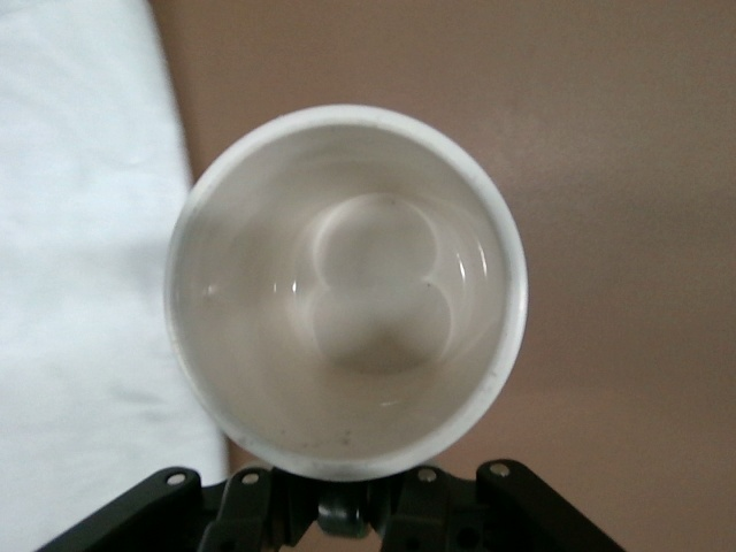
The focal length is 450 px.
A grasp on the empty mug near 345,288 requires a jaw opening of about 90 millimetres.
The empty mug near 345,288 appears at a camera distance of 212 millimetres.
